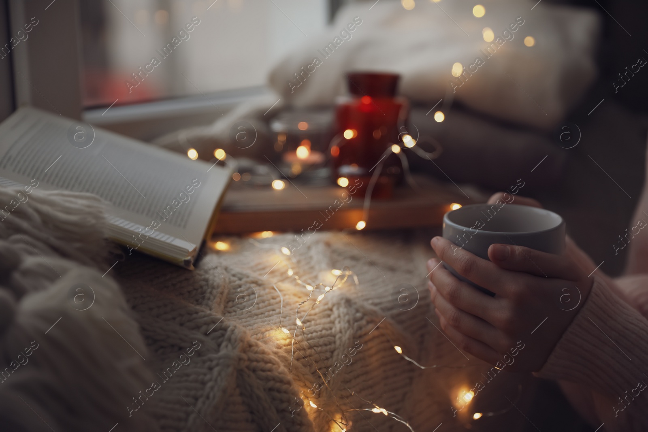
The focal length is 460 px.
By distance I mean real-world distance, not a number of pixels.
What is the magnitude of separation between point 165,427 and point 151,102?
0.91 m

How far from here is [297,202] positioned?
2.26 ft

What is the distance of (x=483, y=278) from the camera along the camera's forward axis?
16.8 inches

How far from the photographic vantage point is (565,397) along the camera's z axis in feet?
2.20

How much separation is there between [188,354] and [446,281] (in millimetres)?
252

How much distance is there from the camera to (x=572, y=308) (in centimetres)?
44

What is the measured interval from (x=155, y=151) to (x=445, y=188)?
0.47m

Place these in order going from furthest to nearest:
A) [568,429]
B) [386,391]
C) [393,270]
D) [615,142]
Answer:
[615,142] > [568,429] > [393,270] > [386,391]

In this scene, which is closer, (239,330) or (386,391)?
(239,330)

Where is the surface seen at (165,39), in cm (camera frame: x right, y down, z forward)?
(-39, -43, 112)

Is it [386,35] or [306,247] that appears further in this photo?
[386,35]

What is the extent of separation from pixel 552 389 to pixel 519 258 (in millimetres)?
428

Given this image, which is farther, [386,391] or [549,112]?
[549,112]

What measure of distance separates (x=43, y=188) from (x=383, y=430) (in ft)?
1.43

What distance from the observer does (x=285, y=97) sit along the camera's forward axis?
1.04m

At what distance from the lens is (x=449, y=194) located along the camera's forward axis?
29.1 inches

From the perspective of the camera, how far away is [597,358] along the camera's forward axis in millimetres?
457

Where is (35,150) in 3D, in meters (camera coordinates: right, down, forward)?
(-0.34, -0.08, 0.53)

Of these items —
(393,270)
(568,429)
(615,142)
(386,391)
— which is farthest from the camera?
(615,142)

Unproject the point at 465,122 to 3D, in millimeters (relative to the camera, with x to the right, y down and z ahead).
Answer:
(271, -179, 878)

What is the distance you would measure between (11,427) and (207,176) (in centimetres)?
43

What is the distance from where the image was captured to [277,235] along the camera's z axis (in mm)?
678

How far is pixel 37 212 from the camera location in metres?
0.40
